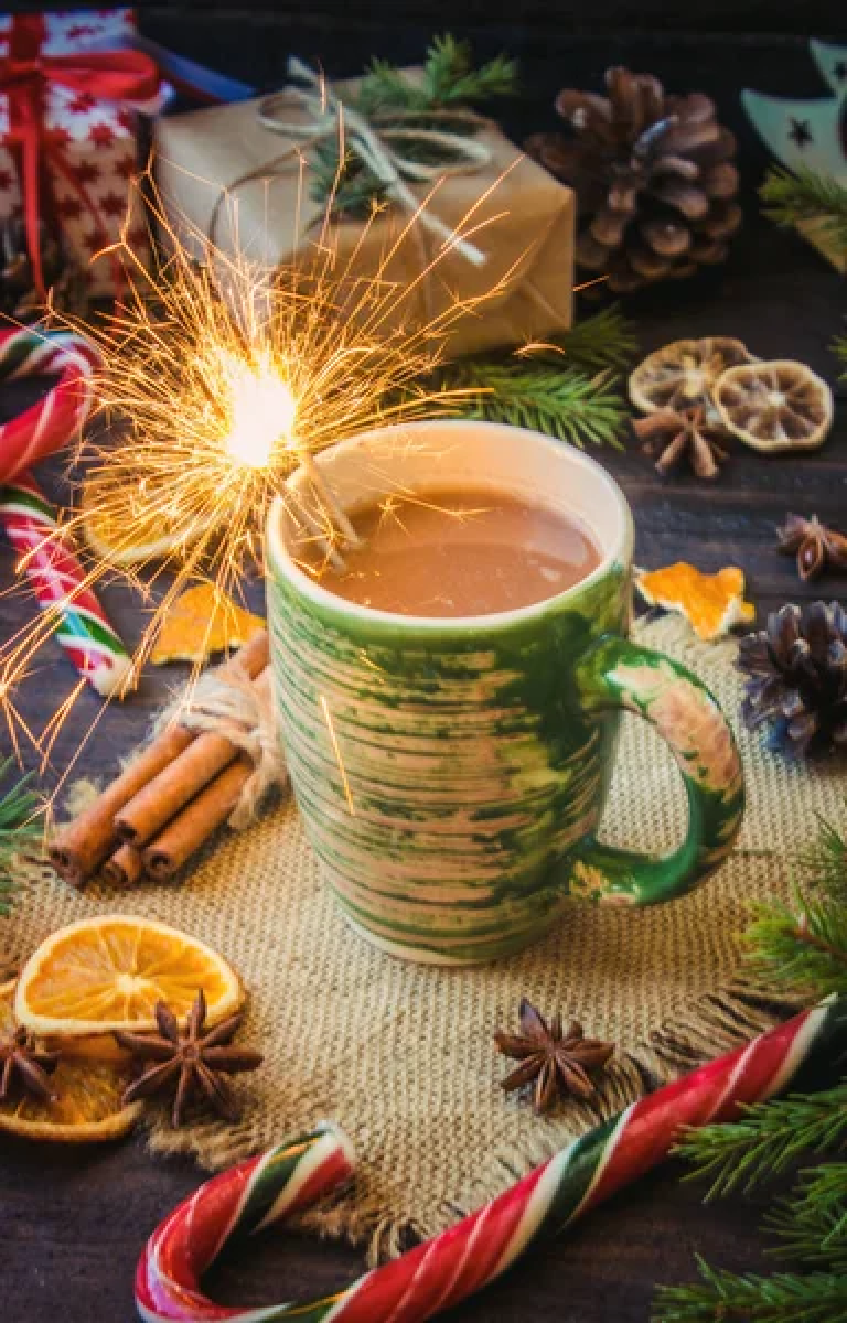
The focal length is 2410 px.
How long would the kraft paper gift box located at (292, 221) be if I held it up to a ruler?
A: 7.7cm
B: 22.3cm
C: 13.1cm
D: 4.6cm
=> C
Please work out how wide the green pine needle located at (404, 104) is.
A: 7.8cm
B: 3.8cm
=> B
Is the cinnamon stick bundle nearer to the camera than the green pine needle located at (404, 104), or the other way round?
A: the cinnamon stick bundle
B: the green pine needle
=> A
Looking at the picture, what's the actual width of the pine cone located at (645, 179)?
A: 3.8cm
B: 7.1cm
=> B
Set the gripper width for the green ceramic mug: how wide is it?
A: 2.5cm
B: 8.7cm
C: 4.6cm
D: 16.3cm
=> B
Is the kraft paper gift box located at (292, 221) or is the green ceramic mug the farther one from the camera?
A: the kraft paper gift box
B: the green ceramic mug
=> A
Which is farther away in this picture, the dried orange slice located at (120, 977) or the pine cone located at (645, 179)?
A: the dried orange slice
B: the pine cone
=> B
